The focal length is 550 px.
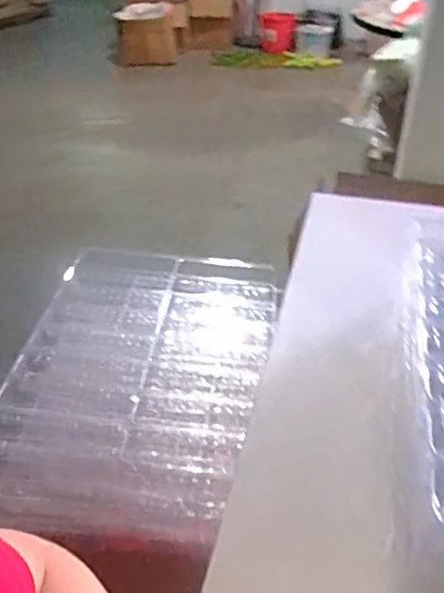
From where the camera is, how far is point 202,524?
66.2 cm

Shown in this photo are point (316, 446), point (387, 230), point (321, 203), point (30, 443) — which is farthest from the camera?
point (321, 203)

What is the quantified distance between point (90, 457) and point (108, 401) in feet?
0.29

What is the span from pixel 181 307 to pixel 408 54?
1.84 metres

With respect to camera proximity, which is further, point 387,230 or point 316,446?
point 387,230

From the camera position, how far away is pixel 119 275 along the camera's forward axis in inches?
36.53

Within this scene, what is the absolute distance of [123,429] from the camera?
67.2 centimetres

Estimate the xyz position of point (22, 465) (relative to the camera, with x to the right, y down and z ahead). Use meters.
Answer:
(-0.235, 0.198, 0.660)

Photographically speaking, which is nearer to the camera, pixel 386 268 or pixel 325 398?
pixel 325 398

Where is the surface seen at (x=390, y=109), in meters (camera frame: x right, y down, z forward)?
(0.733, -0.811, 2.367)

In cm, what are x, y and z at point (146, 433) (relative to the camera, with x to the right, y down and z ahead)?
(-9.0, 16.3, 66.7)

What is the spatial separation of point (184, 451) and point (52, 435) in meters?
0.17

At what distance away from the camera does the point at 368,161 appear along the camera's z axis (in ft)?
9.15

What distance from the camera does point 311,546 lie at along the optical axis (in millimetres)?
461

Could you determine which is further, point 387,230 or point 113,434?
point 387,230

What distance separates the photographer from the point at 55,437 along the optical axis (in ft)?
2.24

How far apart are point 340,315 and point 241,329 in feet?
0.68

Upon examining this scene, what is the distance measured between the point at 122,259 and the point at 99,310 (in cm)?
10.9

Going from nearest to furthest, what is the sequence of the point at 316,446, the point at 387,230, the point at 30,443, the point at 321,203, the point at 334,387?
the point at 316,446, the point at 334,387, the point at 30,443, the point at 387,230, the point at 321,203

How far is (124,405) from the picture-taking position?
0.71 m

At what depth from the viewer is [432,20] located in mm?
1896

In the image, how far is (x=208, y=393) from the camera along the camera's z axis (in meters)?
0.76

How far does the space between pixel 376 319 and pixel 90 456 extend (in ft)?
1.27
